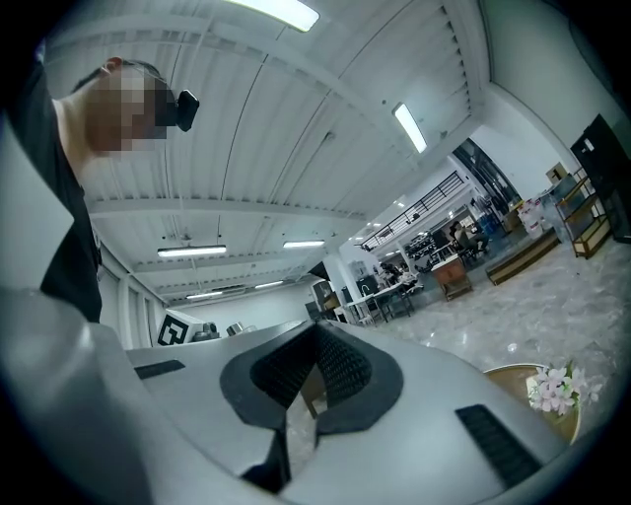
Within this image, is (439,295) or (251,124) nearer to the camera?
(251,124)

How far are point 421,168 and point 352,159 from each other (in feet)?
6.82

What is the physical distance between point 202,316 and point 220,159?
18.403 ft

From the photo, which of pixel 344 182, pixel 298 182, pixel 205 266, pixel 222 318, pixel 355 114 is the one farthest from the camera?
pixel 222 318

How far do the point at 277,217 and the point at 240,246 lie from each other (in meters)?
1.23

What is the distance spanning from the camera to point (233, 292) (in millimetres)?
5026

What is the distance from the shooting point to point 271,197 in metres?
2.40

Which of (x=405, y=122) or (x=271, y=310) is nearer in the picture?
(x=405, y=122)

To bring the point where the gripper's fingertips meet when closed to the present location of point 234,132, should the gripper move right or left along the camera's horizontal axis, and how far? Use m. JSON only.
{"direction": "left", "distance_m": 0.888}

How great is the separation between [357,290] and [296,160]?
162.30 inches

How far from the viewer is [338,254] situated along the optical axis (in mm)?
5165

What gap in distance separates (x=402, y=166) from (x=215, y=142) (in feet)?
11.53

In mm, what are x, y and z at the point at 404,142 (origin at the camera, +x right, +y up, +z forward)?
(1610, 1937, 2150)

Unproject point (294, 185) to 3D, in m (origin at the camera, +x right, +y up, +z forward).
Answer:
(-0.371, 1.050, 2.376)

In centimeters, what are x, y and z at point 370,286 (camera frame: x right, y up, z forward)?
(163.2, -115.2, 431.1)

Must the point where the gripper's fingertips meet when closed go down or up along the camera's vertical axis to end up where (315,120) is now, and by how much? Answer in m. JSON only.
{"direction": "up", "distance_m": 1.601}

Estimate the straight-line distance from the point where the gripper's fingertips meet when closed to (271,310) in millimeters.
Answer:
6049

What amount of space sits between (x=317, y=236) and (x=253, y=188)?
2.68 metres

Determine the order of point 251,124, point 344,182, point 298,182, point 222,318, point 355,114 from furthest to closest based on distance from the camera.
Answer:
point 222,318 > point 344,182 > point 298,182 > point 355,114 > point 251,124

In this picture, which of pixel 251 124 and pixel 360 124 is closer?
pixel 251 124

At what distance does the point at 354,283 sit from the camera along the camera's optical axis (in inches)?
187.54

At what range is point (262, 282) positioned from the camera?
5.26 metres

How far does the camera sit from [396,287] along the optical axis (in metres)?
3.56

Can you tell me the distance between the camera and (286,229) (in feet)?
11.48

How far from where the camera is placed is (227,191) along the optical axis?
1.92 m

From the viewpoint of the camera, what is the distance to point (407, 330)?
239.8 centimetres

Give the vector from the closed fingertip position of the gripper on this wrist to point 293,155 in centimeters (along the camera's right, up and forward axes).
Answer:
(-30.9, 132.7, 172.7)
